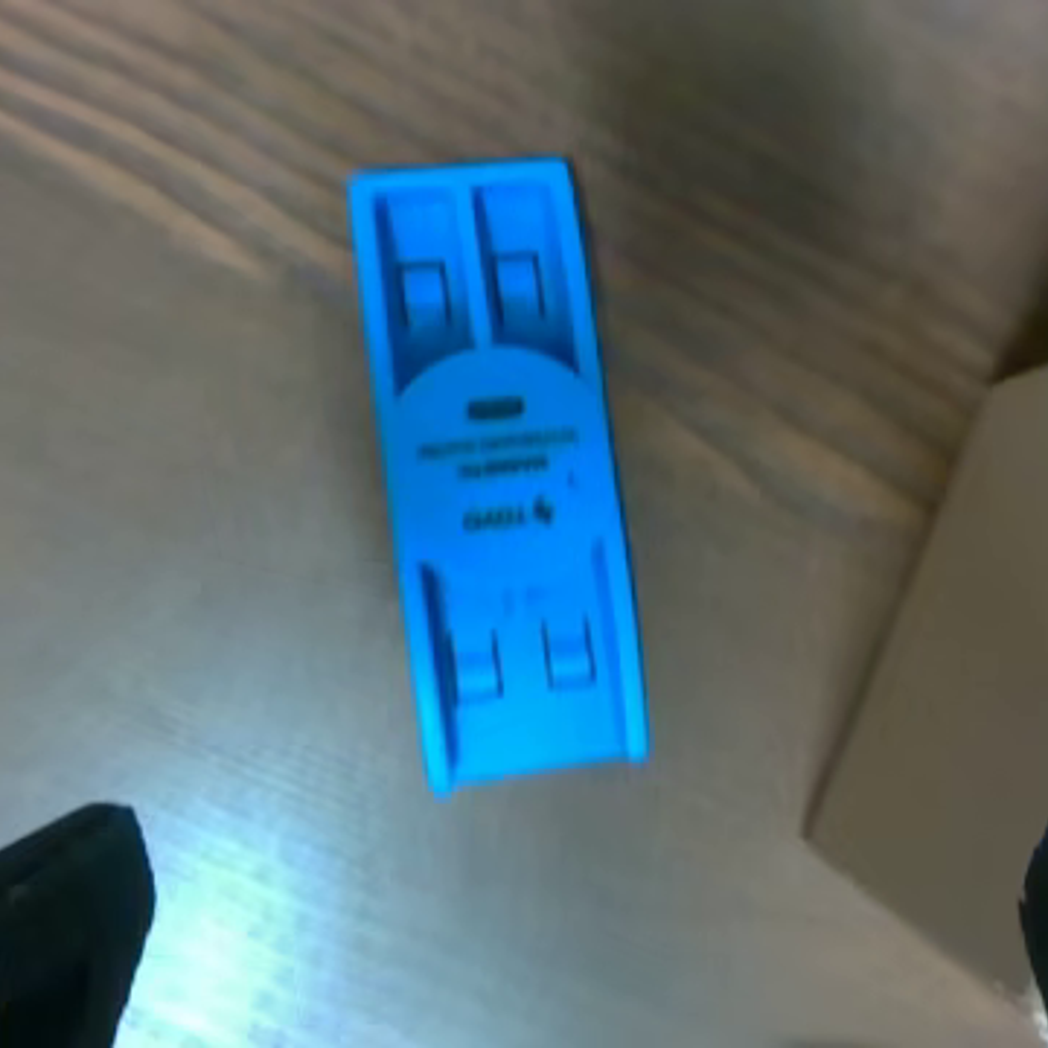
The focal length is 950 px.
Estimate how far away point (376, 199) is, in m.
0.218
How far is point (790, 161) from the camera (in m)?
0.248
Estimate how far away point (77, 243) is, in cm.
21.9
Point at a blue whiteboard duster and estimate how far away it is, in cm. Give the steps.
Pixel: (467, 231)
Opposite edges: (458, 166), (540, 769)
Apparent size = √((540 − 458)² + (769 − 166)²) = 609 px
Physical size ≈ 14.3 cm
Distance = focal length × physical size ÷ apparent size = 950 × 14.3 ÷ 609 = 22.3 cm
